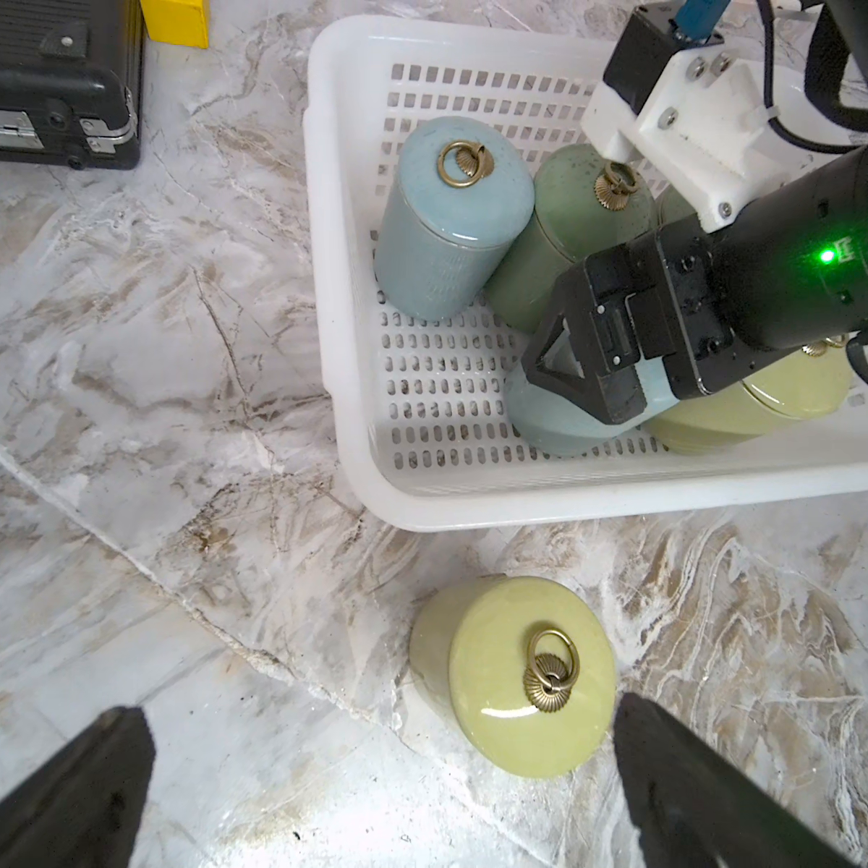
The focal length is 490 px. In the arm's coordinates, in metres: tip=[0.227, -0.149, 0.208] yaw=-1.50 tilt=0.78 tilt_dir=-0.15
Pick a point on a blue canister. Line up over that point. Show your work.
Blue canister: at (461, 200)
Spot straight below the gripper: (312, 643)
Gap right in the image ≈ 0.063 m
Gap up in the image ≈ 0.209 m
Image right, in the arm's axes = (cos(yaw), sin(yaw)) = (cos(-1.50), sin(-1.50)) = (0.071, -0.997)
Image up, in the arm's axes = (-sin(yaw), cos(yaw)) = (0.997, 0.071)
Move = gap right · image right + gap up · image up = 0.063 · (0.071, -0.997) + 0.209 · (0.997, 0.071) = (0.213, -0.048) m
Goal = tip + move = (0.227, -0.149) + (0.213, -0.048) = (0.440, -0.197) m
Distance to move = √(0.213² + (-0.048)²) = 0.218 m
Already lined up (within 0.02 m)? 0.218 ≥ 0.02, so no
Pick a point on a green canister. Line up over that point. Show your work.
Green canister: at (591, 215)
Spot straight below the gripper: (312, 643)
Gap right in the image ≈ 0.139 m
Gap up in the image ≈ 0.214 m
Image right, in the arm's axes = (cos(yaw), sin(yaw)) = (cos(-1.50), sin(-1.50)) = (0.071, -0.997)
Image up, in the arm's axes = (-sin(yaw), cos(yaw)) = (0.997, 0.071)
Move = gap right · image right + gap up · image up = 0.139 · (0.071, -0.997) + 0.214 · (0.997, 0.071) = (0.223, -0.123) m
Goal = tip + move = (0.227, -0.149) + (0.223, -0.123) = (0.450, -0.272) m
Distance to move = √(0.223² + (-0.123)²) = 0.255 m
Already lined up (within 0.02 m)? 0.255 ≥ 0.02, so no
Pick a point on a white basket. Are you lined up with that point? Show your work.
White basket: at (442, 468)
Spot straight below the gripper: (312, 643)
Gap right in the image ≈ 0.080 m
Gap up in the image ≈ 0.099 m
Image right, in the arm's axes = (cos(yaw), sin(yaw)) = (cos(-1.50), sin(-1.50)) = (0.071, -0.997)
Image up, in the arm's axes = (-sin(yaw), cos(yaw)) = (0.997, 0.071)
Move = gap right · image right + gap up · image up = 0.080 · (0.071, -0.997) + 0.099 · (0.997, 0.071) = (0.104, -0.073) m
Goal = tip + move = (0.227, -0.149) + (0.104, -0.073) = (0.331, -0.222) m
Distance to move = √(0.104² + (-0.073)²) = 0.127 m
Lined up (within 0.02 m)? 0.127 ≥ 0.02, so no
